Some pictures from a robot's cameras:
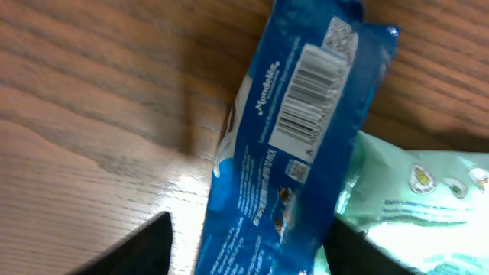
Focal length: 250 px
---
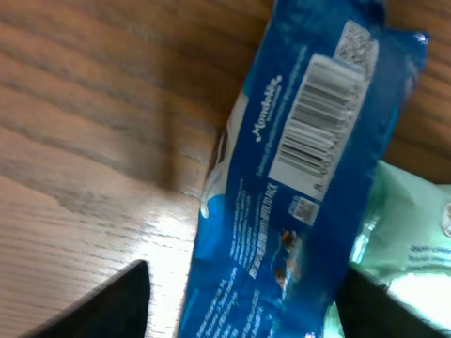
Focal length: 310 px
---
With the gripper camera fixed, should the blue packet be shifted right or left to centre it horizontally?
left
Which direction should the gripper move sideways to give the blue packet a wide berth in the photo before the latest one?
left
